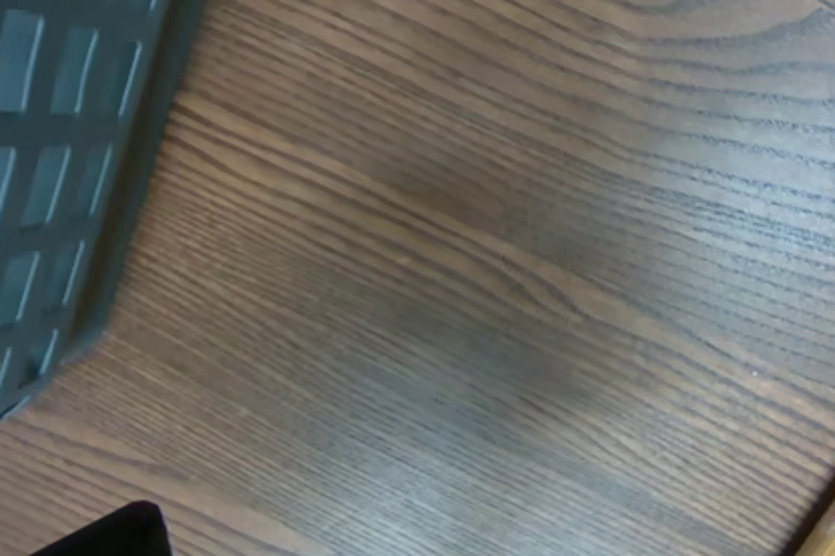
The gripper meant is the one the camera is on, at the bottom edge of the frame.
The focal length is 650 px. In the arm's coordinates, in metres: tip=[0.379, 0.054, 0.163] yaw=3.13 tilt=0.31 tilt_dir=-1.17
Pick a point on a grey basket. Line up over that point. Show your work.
Grey basket: pixel (25, 39)
Where the gripper would land: (554, 319)
Offset right in the image ≈ -0.134 m
Offset up in the image ≈ 0.087 m
Image right, in the arm's axes = (cos(yaw), sin(yaw)) = (cos(3.13), sin(3.13)) = (-1.000, 0.012)
Image up, in the arm's axes = (-sin(yaw), cos(yaw)) = (-0.012, -1.000)
Move = offset right * image right + offset up * image up = -0.134 * (-1.000, 0.012) + 0.087 * (-0.012, -1.000) = (0.133, -0.089) m
Target = tip + move = (0.379, 0.054) + (0.133, -0.089) = (0.512, -0.035) m
Distance to move = sqrt(0.133^2 + (-0.089)^2) = 0.160 m
Lined up before moving (within 0.02 m)? 0.160 >= 0.02, so no
